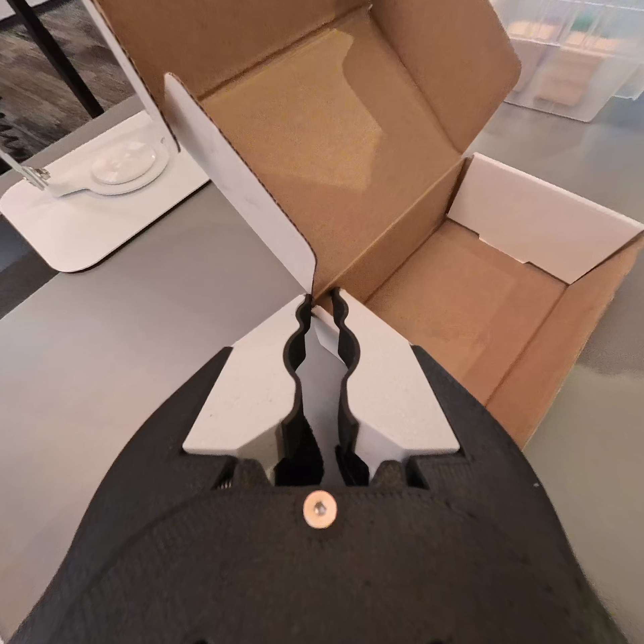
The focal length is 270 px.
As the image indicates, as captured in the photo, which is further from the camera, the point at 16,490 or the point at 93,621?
the point at 16,490

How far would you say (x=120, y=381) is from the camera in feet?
0.607

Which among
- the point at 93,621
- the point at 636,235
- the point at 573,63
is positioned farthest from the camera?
the point at 573,63

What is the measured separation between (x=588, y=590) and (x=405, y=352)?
0.060 meters

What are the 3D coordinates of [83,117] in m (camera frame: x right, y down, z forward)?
(-1.592, -1.364, 1.800)

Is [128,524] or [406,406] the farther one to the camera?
[406,406]

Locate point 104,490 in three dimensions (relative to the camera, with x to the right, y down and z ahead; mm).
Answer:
(-45, 35, 56)

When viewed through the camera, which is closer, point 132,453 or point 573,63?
point 132,453

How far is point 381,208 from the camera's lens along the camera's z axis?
0.517ft

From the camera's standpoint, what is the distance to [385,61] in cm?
16.0

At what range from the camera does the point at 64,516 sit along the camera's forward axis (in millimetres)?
152

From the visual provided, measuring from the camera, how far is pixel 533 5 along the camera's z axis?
0.748 ft

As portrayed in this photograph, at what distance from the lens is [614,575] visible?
5.01 inches

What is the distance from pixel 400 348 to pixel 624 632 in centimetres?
16.8

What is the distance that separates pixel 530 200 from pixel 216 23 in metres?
0.191

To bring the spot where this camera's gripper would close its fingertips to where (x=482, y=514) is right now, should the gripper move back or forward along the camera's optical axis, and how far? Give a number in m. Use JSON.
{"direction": "back", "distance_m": 0.100}

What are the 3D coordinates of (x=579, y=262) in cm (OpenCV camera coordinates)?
(16.4, -3.8, 17.2)

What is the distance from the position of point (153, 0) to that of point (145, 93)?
0.034 m

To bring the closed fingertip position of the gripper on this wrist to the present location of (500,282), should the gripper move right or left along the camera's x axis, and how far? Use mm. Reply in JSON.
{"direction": "right", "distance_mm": 128}

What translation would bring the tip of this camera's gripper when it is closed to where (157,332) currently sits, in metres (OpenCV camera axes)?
(-0.122, 0.023, 0.048)

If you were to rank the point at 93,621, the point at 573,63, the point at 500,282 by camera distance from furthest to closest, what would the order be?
1. the point at 573,63
2. the point at 500,282
3. the point at 93,621

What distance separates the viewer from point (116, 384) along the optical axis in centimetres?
18.4

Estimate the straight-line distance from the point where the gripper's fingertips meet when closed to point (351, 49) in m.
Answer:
0.140

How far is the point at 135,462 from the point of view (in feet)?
0.198

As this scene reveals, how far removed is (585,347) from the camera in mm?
174

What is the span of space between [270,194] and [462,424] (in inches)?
3.78

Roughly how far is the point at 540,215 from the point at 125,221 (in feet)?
1.076
